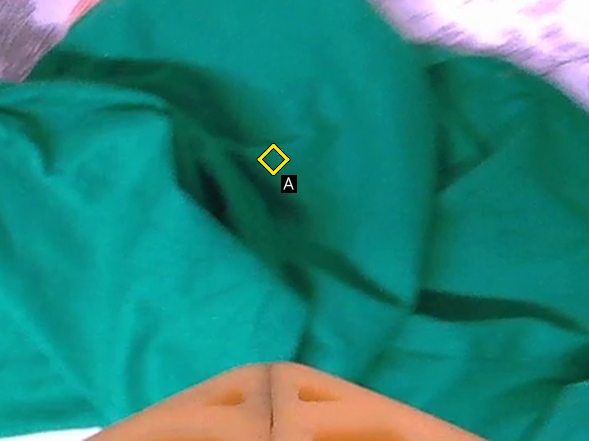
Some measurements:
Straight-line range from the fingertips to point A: 8 inches.
